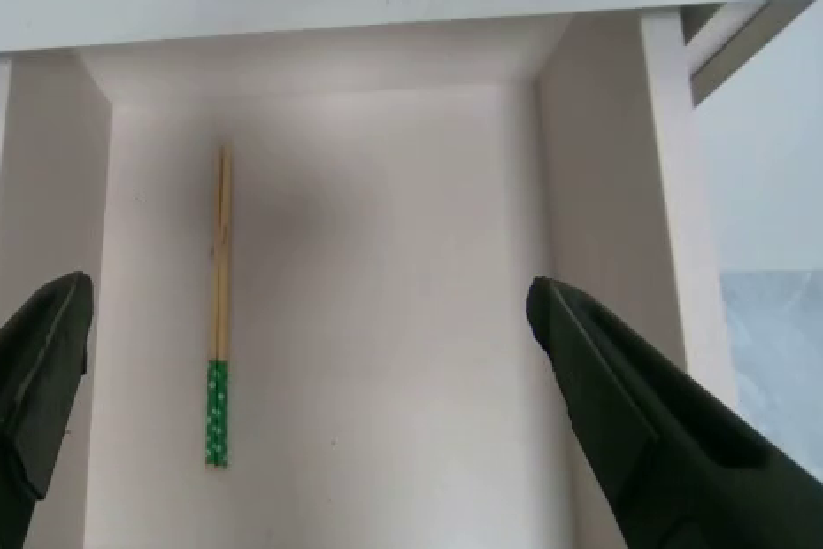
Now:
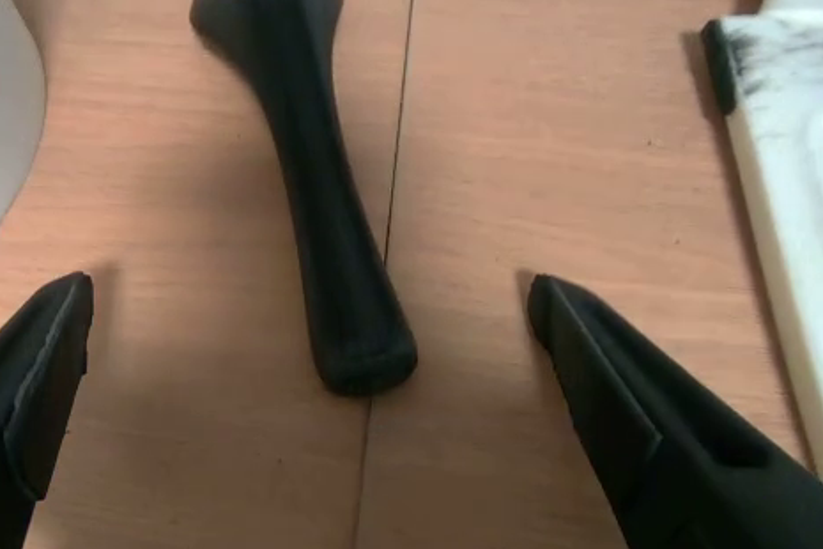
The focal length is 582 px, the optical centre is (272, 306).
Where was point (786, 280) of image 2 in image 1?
out of view
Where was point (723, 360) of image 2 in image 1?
out of view
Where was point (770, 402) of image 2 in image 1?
out of view
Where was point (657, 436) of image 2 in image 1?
on the gripper
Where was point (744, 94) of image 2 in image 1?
out of view
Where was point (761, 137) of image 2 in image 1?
out of view
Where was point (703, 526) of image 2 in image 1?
on the gripper
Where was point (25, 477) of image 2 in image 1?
on the gripper
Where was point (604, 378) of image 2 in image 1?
on the gripper
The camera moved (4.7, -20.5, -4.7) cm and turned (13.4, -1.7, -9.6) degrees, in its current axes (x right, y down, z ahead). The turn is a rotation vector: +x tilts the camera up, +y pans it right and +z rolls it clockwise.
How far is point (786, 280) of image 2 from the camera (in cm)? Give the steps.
Match in image 1: out of view, so can't triangulate
Depth ≈ 12.9 cm
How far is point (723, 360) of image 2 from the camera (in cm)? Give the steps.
Match in image 1: out of view, so can't triangulate
Depth ≈ 13.0 cm
